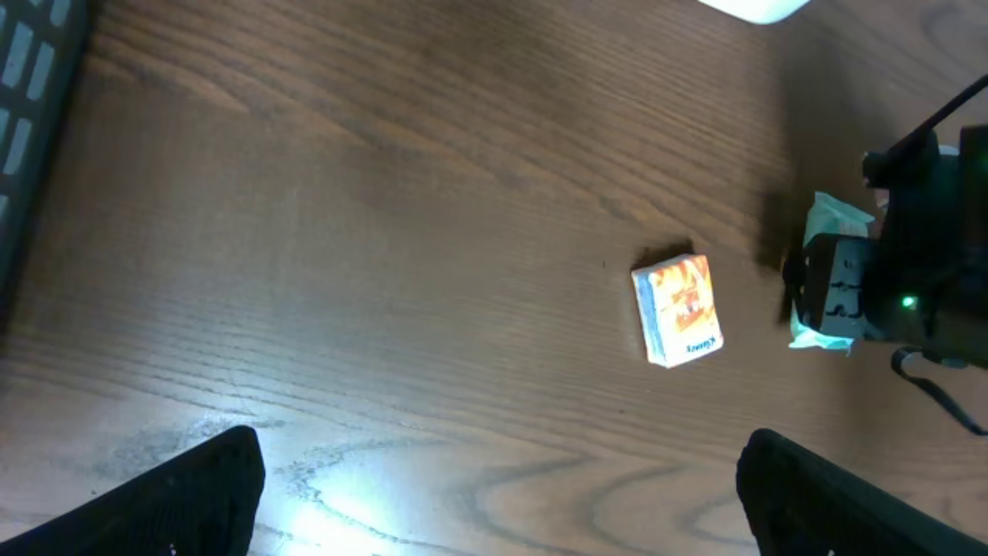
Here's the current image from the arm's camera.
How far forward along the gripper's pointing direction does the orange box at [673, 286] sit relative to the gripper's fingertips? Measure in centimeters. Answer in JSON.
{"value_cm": 25.3}

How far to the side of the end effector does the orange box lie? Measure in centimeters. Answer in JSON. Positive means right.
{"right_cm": 12.7}

